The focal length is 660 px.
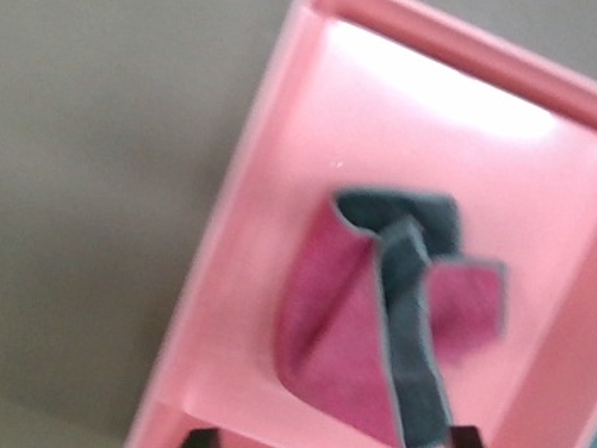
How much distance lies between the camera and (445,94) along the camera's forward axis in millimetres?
421

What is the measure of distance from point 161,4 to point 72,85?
0.262 ft

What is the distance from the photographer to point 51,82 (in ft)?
1.47

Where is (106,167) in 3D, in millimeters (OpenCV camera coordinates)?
(-127, -38, 455)

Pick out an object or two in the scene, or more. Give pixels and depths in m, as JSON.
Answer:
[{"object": "bin", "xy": [255, 228], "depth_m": 0.449}, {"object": "cloth", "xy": [384, 331], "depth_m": 0.430}]

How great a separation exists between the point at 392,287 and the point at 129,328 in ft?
0.62

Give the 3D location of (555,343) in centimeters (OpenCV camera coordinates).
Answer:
(17.8, 8.3, 43.8)

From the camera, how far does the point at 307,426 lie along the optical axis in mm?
476

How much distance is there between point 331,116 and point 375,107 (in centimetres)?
2.9

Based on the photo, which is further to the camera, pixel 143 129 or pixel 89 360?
pixel 89 360

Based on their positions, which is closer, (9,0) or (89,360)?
(9,0)

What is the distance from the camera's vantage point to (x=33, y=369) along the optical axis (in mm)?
490

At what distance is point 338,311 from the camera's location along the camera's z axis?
43.8 centimetres

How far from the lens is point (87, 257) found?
47.0 cm

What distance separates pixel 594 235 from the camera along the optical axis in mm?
434

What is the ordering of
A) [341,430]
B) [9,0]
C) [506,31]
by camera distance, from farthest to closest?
[341,430], [9,0], [506,31]

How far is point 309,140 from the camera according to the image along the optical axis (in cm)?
43.6

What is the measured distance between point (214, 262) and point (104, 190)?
0.12 m
